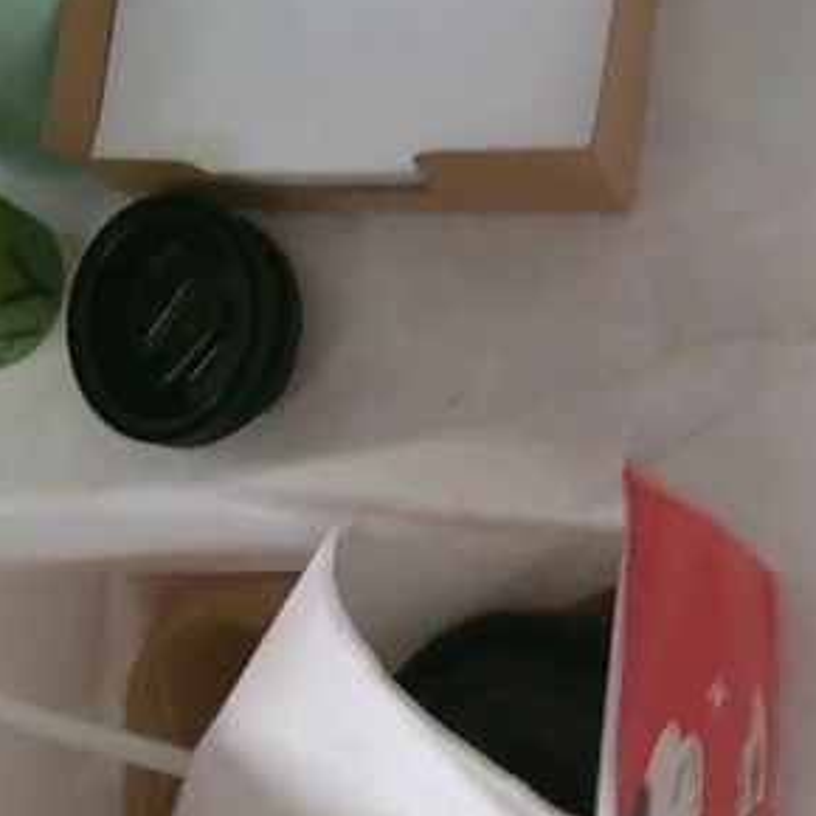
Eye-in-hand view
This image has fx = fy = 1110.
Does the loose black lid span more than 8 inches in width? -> no
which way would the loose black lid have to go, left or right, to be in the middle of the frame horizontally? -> right
